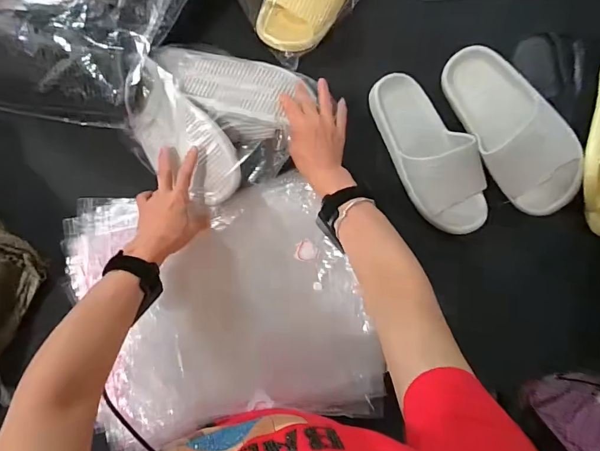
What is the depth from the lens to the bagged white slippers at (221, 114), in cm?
54.3
